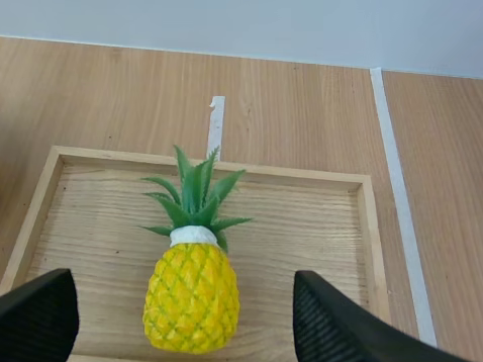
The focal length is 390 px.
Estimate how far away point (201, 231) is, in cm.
24.7
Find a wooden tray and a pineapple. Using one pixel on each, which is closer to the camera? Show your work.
Wooden tray: at (314, 217), depth ≈ 31.1 cm
Pineapple: at (191, 308), depth ≈ 21.4 cm
Compare the depths: 21.4 < 31.1
Closer to the camera: pineapple
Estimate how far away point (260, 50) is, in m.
0.406
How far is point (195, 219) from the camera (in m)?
0.246
